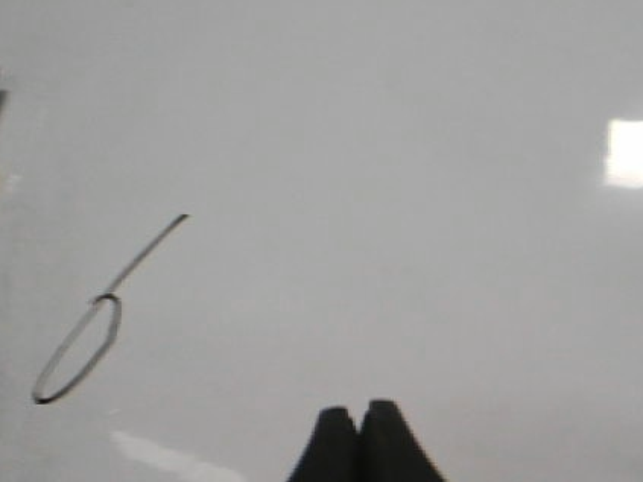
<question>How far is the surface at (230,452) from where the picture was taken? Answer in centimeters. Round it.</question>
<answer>Looks like 27 centimeters.</answer>
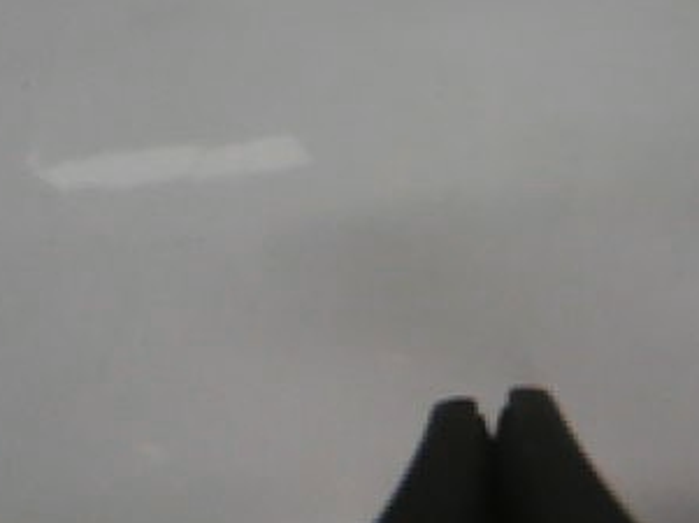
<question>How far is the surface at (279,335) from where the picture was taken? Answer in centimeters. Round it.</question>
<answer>Looks like 22 centimeters.</answer>
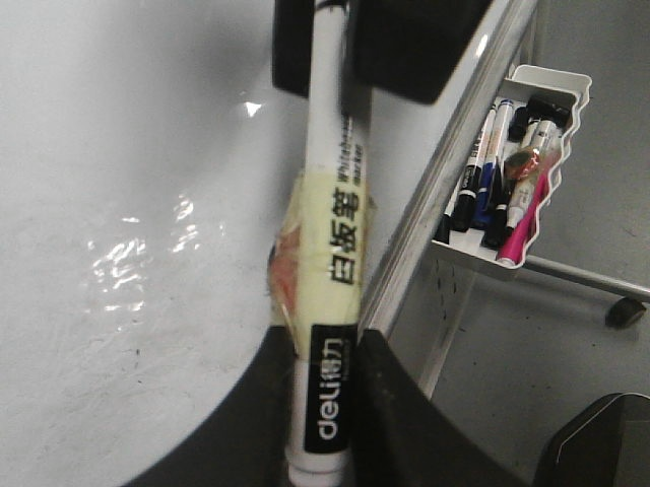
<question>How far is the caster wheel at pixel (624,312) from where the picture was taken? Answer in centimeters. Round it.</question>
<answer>Looks like 100 centimeters.</answer>
